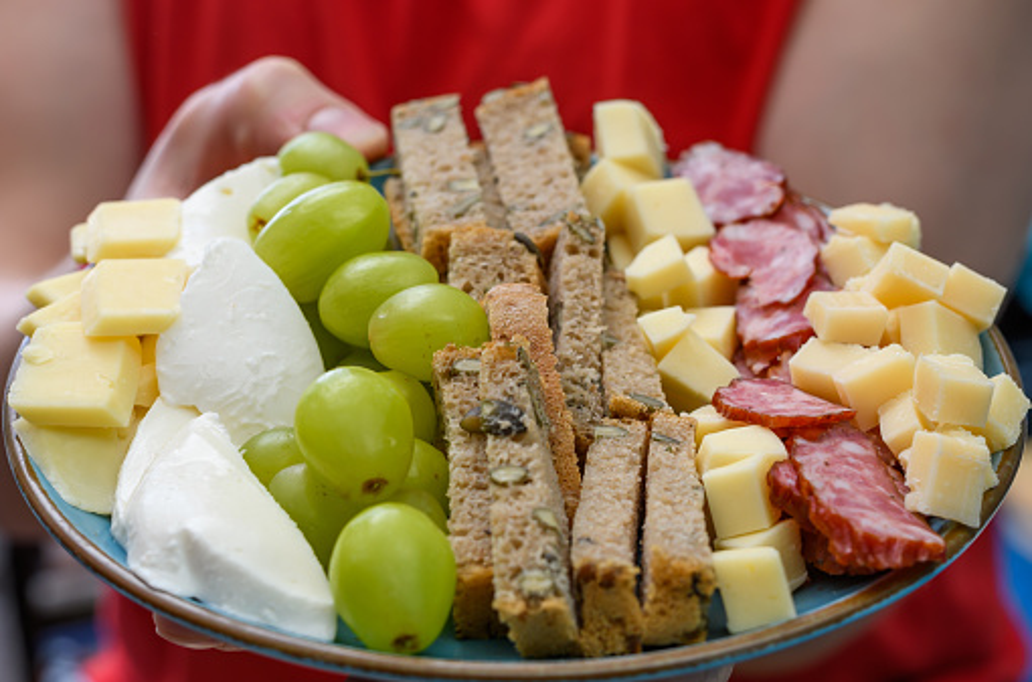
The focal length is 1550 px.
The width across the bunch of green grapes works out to 0.06 m.
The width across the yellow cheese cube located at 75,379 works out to 0.03 m.
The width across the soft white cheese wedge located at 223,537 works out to 0.03 m.
